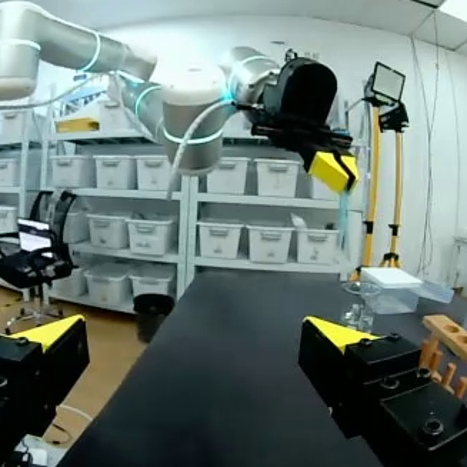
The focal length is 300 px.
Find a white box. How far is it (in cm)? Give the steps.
Location: (277, 174)
Edge pixels: (257, 177), (296, 177)
Size in the image = 296 - 257 = 39 px
Real size ~ 24.9 cm
Depth = focal length * real size / size in the image = 300 * 24.9 / 39 = 191.5 cm
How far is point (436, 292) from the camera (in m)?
0.509
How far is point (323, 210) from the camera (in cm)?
212.3
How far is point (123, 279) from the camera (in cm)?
206.9
